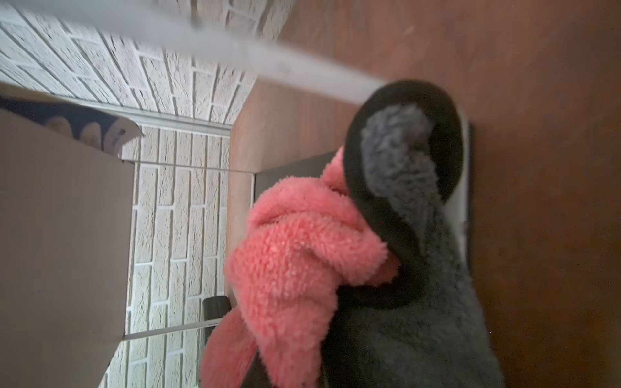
Straight-line distance, the surface at x=166, y=211 to the surface at x=293, y=369? (Unit: centimetres) Reply in plain English.
Answer:
The estimated distance from the surface at x=293, y=369 to the surface at x=166, y=211 is 79.6 centimeters.
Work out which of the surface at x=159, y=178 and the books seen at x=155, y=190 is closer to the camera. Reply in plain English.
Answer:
No books in view, so I can't say.
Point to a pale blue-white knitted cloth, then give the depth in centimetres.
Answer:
I'd need a view that shows the pale blue-white knitted cloth, and this one doesn't.
Estimate the camera's range to the surface at x=189, y=273. (Unit: centimetres) Reply in plain English.
Answer:
The surface at x=189, y=273 lies at roughly 72.3 centimeters from the camera.
Locate any cloth with one point.
Answer:
x=303, y=252
